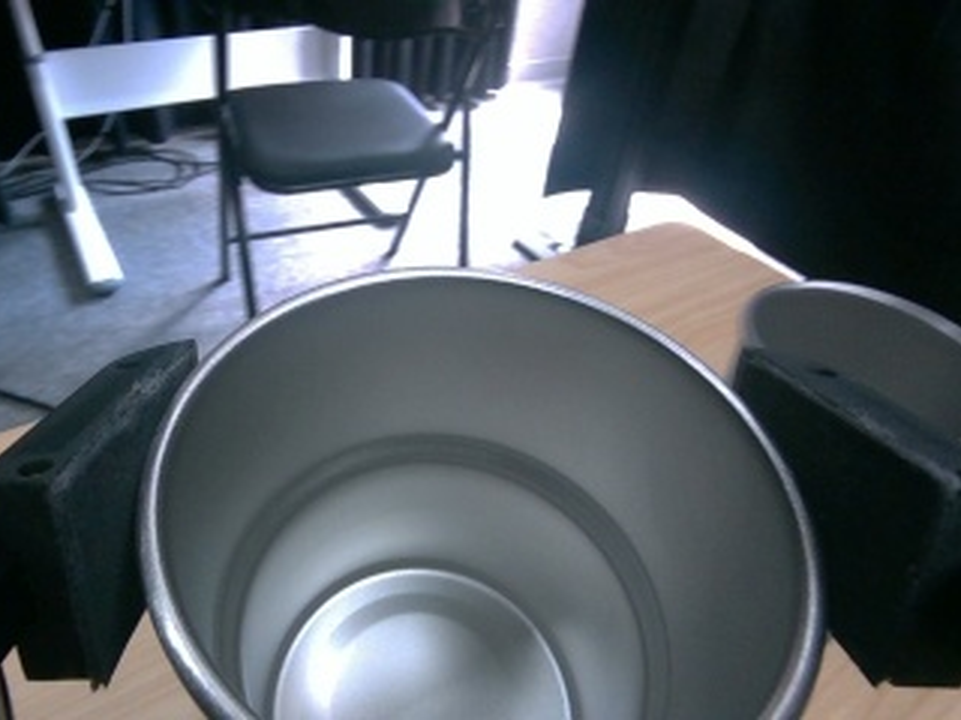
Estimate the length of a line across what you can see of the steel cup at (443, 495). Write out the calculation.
Actual size ≈ 6.8 cm
Edge pixels: (145, 495), (794, 495)
Size in the image = 794 - 145 = 649 px
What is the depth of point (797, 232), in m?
1.393
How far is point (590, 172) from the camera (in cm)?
153.7
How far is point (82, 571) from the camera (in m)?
0.067
